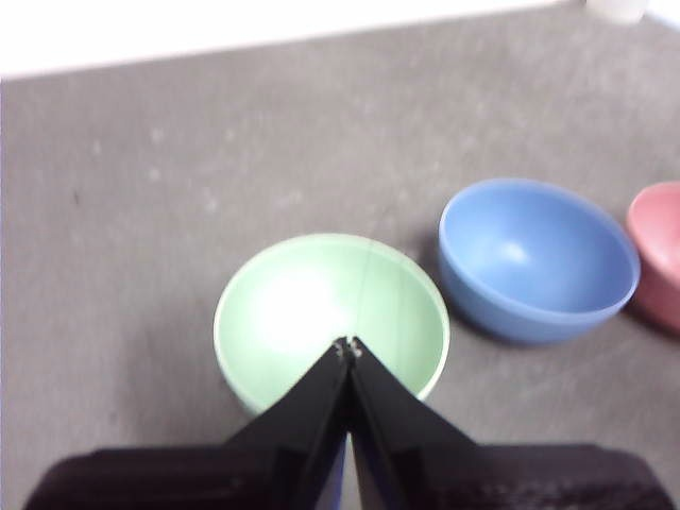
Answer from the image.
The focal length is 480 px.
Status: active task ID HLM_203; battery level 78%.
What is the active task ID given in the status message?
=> The active task ID is HLM_203.
Would you say the blue bowl near (537, 258) lies more than 60cm from where the camera is? Yes or no?
=> no
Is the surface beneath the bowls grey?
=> Yes, it is grey.
Is the surface at (249, 133) nearer the camera than the green bowl near (329, 318) is? Yes or no?
=> no
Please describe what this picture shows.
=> Three bowls, coloured green, blue and red, rest on a grey surface, with the dark fingers of a gripper visible at the bottom of the view.
Which of these is closer to the viewer: the surface at (118, 216) or the surface at (469, 379)?
=> surface at (469, 379)
